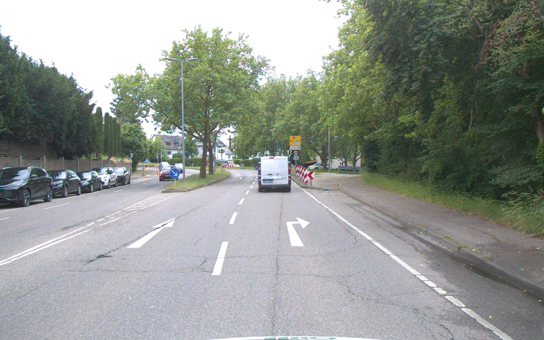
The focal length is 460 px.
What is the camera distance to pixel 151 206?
17.6 m

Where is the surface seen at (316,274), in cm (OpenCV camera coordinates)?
(57, 146, 655)

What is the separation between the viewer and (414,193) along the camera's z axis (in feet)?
62.3

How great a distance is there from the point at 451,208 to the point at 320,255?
7.92 m

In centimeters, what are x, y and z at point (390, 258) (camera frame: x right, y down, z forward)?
(195, 149, 781)

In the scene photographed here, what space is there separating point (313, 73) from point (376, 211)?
66.4 meters

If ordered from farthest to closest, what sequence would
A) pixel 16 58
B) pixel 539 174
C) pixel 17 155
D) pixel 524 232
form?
pixel 17 155
pixel 16 58
pixel 539 174
pixel 524 232

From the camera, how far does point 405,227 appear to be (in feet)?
38.1

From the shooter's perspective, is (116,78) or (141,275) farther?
(116,78)

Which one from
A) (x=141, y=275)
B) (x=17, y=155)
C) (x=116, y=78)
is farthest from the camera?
(x=116, y=78)

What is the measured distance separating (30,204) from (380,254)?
57.5 ft

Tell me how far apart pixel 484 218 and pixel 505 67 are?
3.64 m

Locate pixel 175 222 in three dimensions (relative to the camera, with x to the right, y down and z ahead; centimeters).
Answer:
(-277, 144, 1254)

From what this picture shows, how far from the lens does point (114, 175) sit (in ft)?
124

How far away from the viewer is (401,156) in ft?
105

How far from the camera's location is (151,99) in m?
36.8

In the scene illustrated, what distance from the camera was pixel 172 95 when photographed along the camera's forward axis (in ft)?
125

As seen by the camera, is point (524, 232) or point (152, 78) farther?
point (152, 78)

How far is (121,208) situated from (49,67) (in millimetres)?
23130

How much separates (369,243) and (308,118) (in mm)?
68066

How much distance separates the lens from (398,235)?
10.2 meters

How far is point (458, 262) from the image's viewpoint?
25.0 ft

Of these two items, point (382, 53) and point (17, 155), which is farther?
point (17, 155)
